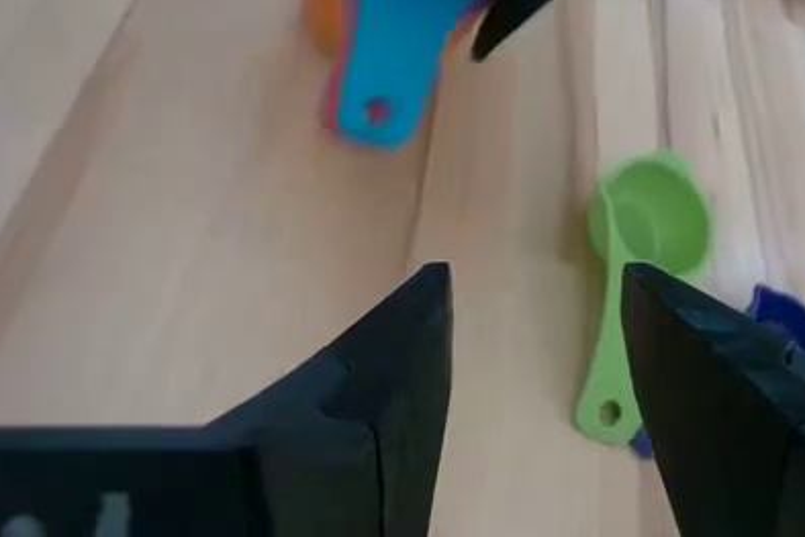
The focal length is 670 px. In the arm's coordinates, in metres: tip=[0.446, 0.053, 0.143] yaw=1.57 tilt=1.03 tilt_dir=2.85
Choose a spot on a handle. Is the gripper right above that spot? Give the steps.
Handle: at (607, 417)
Going straight down, the gripper lands at: (317, 463)
Error right in the picture ≈ 0.120 m
Error up in the picture ≈ 0.029 m
Picture right, in the arm's axes = (cos(yaw), sin(yaw)) = (cos(1.57), sin(1.57)) = (0.001, 1.000)
Picture up, in the arm's axes = (-sin(yaw), cos(yaw)) = (-1.000, 0.001)
Move = error right × picture right + error up × picture up = 0.120 × (0.001, 1.000) + 0.029 × (-1.000, 0.001) = (-0.029, 0.120) m
Goal = tip + move = (0.446, 0.053) + (-0.029, 0.120) = (0.417, 0.173) m
Length of the move = √((-0.029)² + 0.120²) = 0.123 m
Lined up (within 0.02 m)? 0.123 ≥ 0.02, so no
